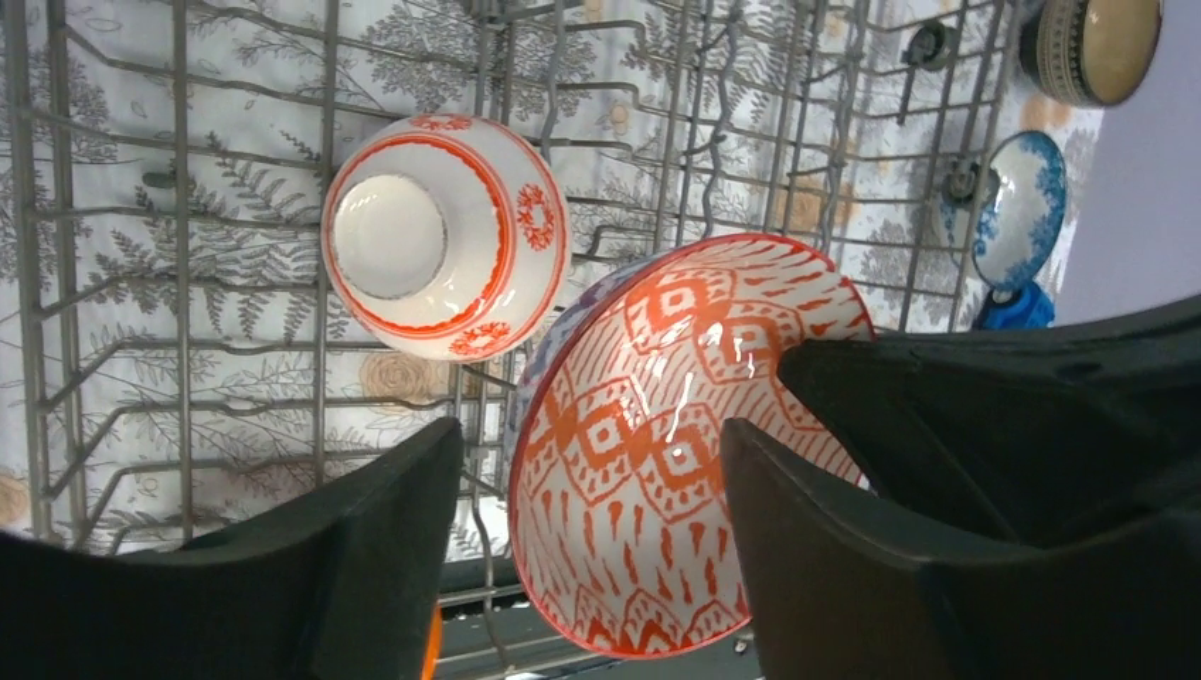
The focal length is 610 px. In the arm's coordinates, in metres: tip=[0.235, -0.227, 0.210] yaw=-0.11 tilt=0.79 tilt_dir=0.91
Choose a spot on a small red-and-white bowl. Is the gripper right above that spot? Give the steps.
Small red-and-white bowl: pixel (444, 216)
Going straight down, the gripper lands at: (548, 392)
Error right in the picture ≈ -0.009 m
Error up in the picture ≈ 0.048 m
Picture right, in the arm's axes = (cos(yaw), sin(yaw)) = (cos(-0.11), sin(-0.11)) = (0.994, -0.110)
Picture up, in the arm's axes = (-sin(yaw), cos(yaw)) = (0.110, 0.994)
Move = error right × picture right + error up × picture up = -0.009 × (0.994, -0.110) + 0.048 × (0.110, 0.994) = (-0.004, 0.049) m
New position = tip + move = (0.235, -0.227) + (-0.004, 0.049) = (0.231, -0.178) m
Length of the move = √((-0.004)² + 0.049²) = 0.049 m
Lined up (within 0.02 m)? 0.049 ≥ 0.02, so no
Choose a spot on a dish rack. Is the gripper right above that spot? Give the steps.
Dish rack: pixel (744, 91)
Going straight down, the gripper lands at: (548, 392)
Error right in the picture ≈ 0.209 m
Error up in the picture ≈ 0.125 m
Picture right, in the arm's axes = (cos(yaw), sin(yaw)) = (cos(-0.11), sin(-0.11)) = (0.994, -0.110)
Picture up, in the arm's axes = (-sin(yaw), cos(yaw)) = (0.110, 0.994)
Move = error right × picture right + error up × picture up = 0.209 × (0.994, -0.110) + 0.125 × (0.110, 0.994) = (0.221, 0.101) m
New position = tip + move = (0.235, -0.227) + (0.221, 0.101) = (0.456, -0.126) m
Length of the move = √(0.221² + 0.101²) = 0.243 m
Lined up (within 0.02 m)? 0.243 ≥ 0.02, so no
